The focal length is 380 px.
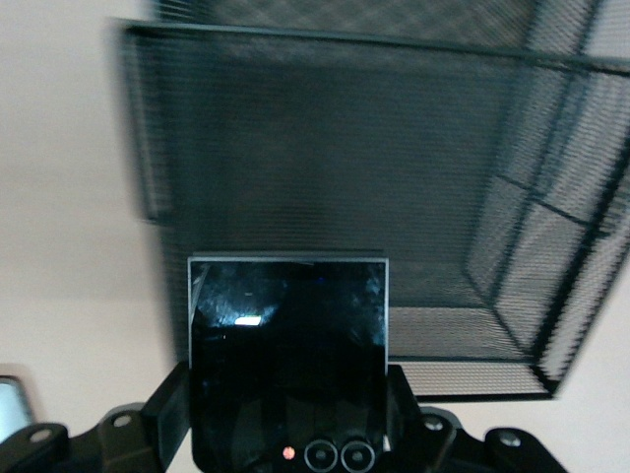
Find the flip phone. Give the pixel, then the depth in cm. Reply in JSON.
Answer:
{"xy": [286, 355], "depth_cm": 13.9}

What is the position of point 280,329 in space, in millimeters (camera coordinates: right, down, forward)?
(-14, 33, 139)

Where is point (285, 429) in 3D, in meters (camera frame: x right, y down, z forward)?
(-0.011, 0.069, 0.137)

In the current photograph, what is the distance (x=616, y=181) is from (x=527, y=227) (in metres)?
0.080

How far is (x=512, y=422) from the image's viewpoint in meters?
0.513

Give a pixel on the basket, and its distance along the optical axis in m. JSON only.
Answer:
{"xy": [324, 138], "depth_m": 0.315}

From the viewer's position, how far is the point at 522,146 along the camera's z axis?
30.6cm

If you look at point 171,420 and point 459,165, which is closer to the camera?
point 171,420

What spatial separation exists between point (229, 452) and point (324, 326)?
2.28 inches

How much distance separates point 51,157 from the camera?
30.7 centimetres

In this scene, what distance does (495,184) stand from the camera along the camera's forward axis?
338 millimetres

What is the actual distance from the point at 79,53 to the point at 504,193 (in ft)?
1.154

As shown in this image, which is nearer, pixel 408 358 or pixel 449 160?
pixel 408 358

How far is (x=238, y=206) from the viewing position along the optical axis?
0.336m

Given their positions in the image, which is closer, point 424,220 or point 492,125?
point 492,125

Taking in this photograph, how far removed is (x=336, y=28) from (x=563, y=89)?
16.4 cm

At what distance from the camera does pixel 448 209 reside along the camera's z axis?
355mm

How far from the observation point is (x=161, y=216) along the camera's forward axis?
19.9 cm

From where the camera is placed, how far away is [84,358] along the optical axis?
402 mm
